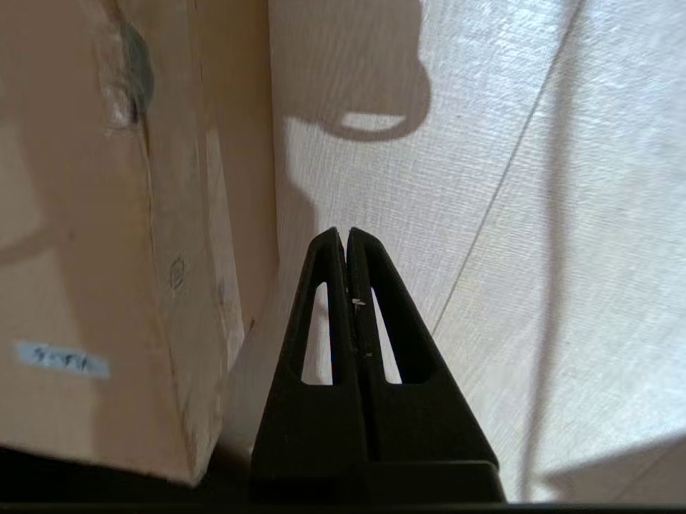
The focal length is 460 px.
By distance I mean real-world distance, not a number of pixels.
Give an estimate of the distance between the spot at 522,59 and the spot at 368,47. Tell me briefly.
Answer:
Estimated: 72 mm.
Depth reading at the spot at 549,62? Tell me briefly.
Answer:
Depth: 220 mm.
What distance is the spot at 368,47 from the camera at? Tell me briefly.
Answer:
227 mm from the camera.
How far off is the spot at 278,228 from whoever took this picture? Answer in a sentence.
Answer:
That's 293 mm.
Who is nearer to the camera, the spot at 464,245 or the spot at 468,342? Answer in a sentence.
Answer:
The closer one is the spot at 464,245.
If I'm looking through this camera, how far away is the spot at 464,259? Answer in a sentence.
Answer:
The depth is 289 mm.
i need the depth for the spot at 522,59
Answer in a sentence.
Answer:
That's 220 mm.
